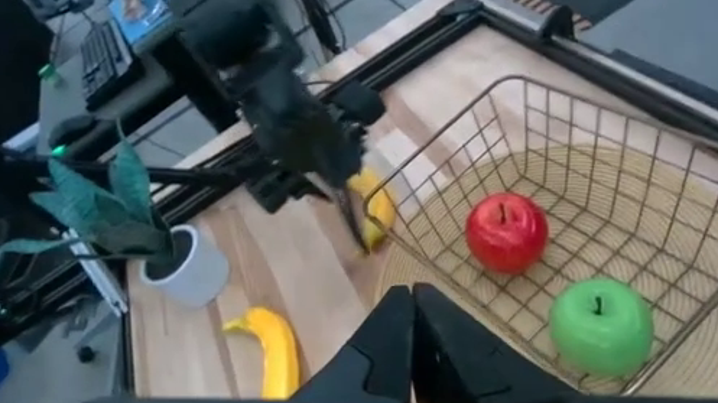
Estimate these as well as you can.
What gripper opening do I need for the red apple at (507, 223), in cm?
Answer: 7.9
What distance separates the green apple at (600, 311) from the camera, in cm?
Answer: 37.8
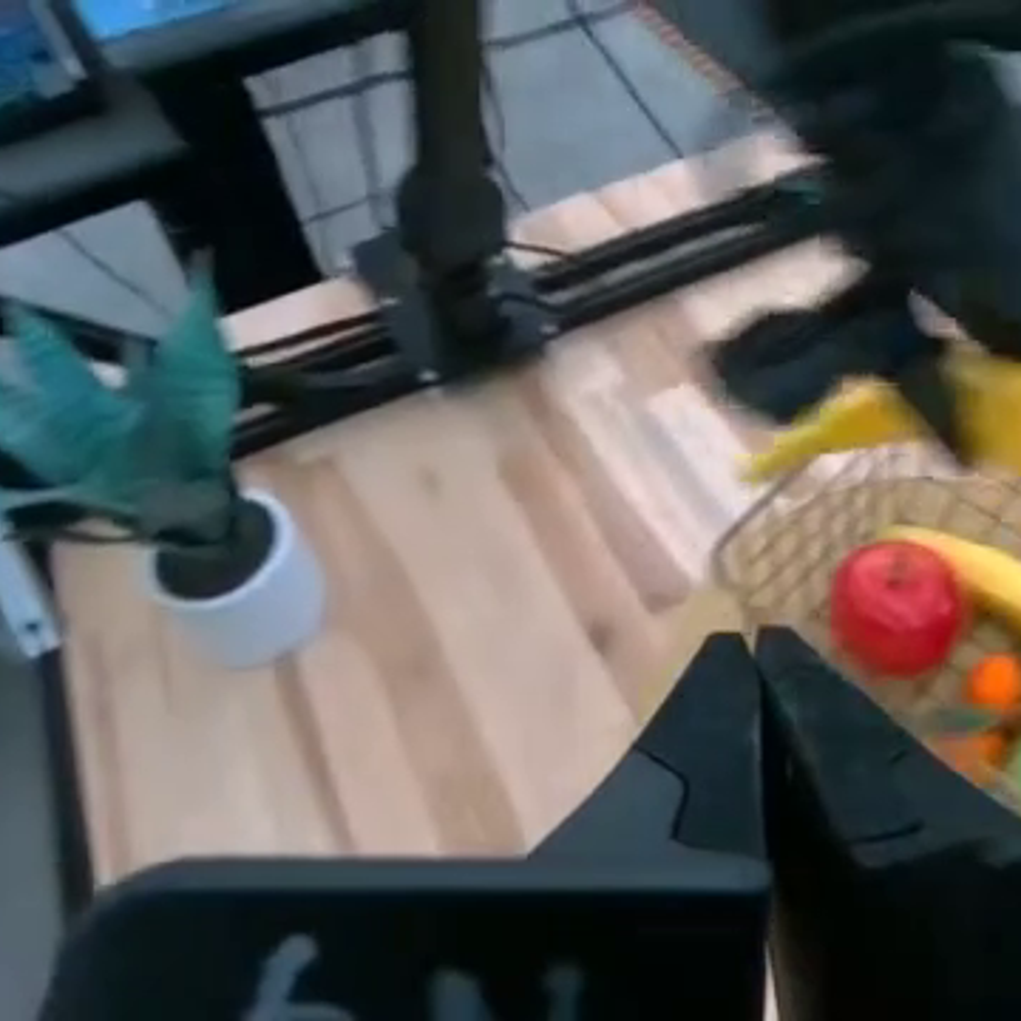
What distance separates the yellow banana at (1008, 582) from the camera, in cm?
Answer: 57.5
